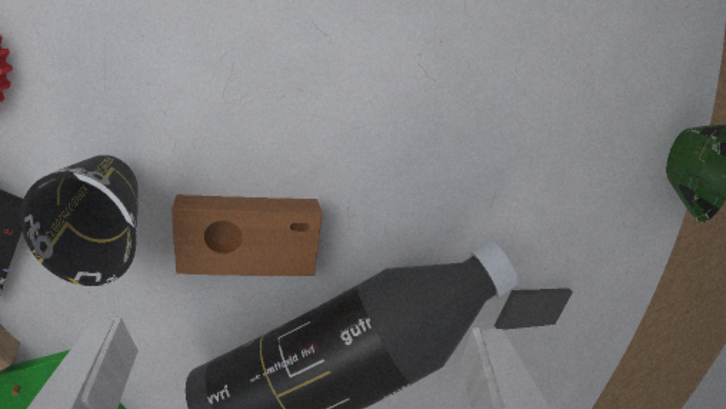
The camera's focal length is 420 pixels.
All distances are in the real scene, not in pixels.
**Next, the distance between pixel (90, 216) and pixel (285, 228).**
10 cm

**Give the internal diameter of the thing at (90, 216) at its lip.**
5 cm

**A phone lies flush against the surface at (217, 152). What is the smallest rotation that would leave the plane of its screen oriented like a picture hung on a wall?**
90 deg

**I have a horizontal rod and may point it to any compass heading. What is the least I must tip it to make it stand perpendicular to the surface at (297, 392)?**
54 deg

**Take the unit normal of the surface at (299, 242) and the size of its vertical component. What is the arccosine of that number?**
0 deg

